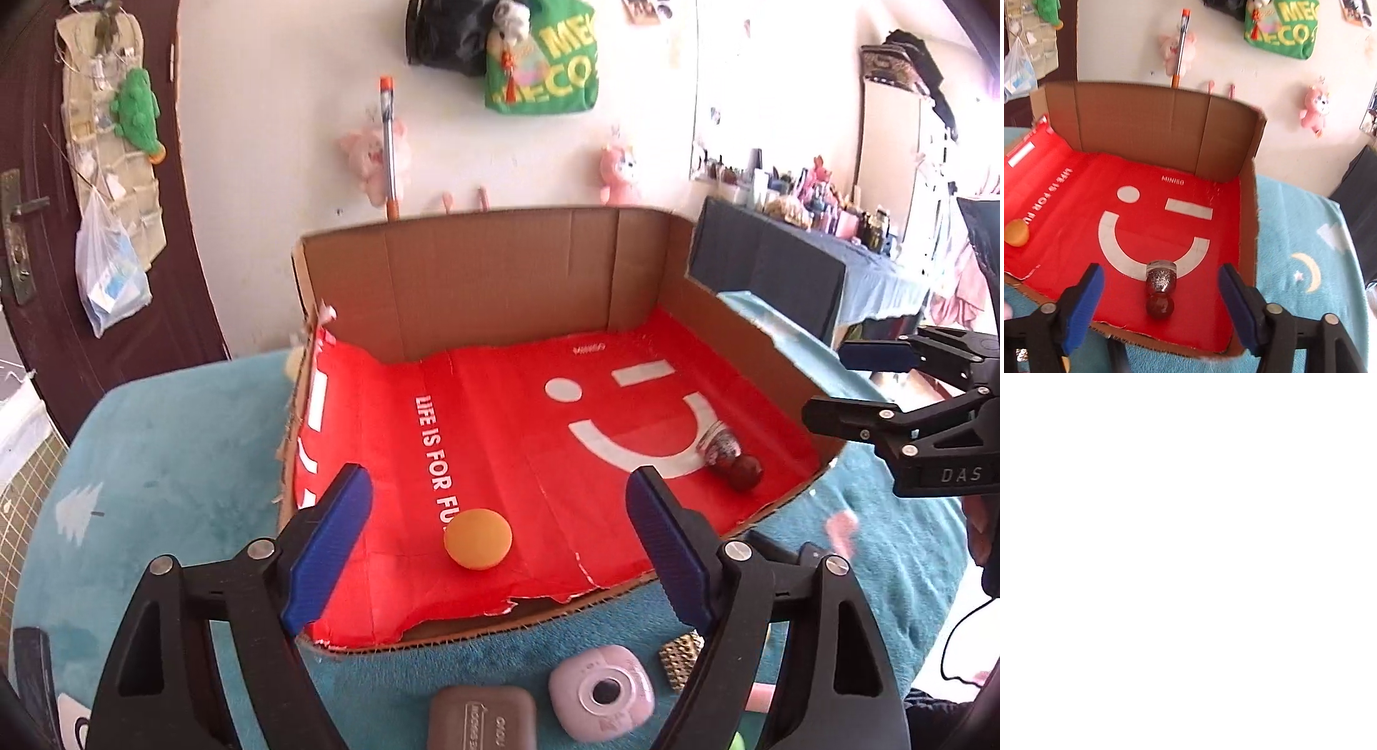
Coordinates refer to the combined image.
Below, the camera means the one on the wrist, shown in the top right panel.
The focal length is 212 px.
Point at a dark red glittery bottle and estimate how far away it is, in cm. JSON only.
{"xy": [1160, 290], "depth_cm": 18.9}
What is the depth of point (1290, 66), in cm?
70.9
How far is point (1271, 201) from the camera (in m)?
0.328
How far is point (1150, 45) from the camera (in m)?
0.886
